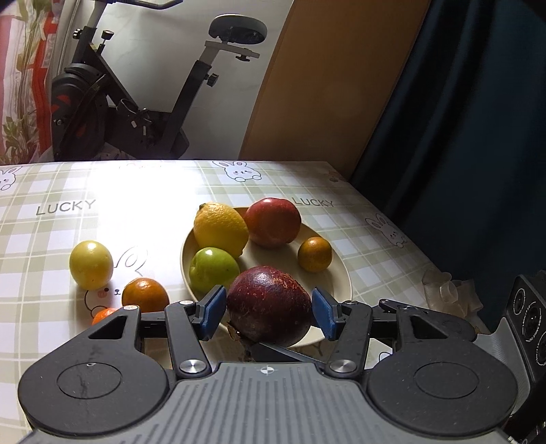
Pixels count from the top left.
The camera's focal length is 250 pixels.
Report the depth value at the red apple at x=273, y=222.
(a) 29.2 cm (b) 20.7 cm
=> (a) 29.2 cm
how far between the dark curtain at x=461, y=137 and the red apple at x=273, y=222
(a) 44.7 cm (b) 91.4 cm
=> (a) 44.7 cm
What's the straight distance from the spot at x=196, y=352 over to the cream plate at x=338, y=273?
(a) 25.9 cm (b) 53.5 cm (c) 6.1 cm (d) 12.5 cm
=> (a) 25.9 cm
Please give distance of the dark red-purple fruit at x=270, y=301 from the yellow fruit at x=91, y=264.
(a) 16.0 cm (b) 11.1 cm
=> (a) 16.0 cm
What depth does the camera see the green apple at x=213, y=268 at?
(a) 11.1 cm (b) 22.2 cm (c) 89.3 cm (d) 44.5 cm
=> (b) 22.2 cm
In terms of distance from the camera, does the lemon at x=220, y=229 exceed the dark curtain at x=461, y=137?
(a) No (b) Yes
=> (a) No
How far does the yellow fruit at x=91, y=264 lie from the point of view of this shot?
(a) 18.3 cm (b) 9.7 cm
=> (a) 18.3 cm
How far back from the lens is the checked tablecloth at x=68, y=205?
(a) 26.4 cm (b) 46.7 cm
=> (a) 26.4 cm
